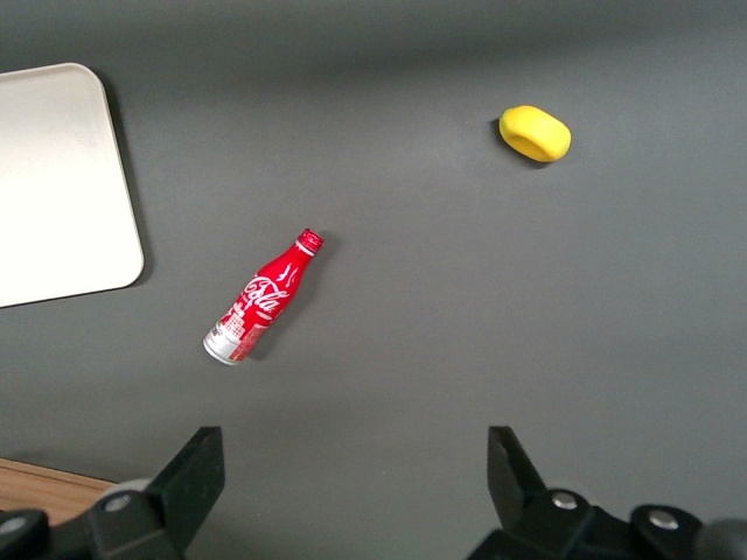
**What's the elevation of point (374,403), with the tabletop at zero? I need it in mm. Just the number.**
0

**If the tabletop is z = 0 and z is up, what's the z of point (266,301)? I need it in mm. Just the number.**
54

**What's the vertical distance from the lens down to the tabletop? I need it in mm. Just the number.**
563

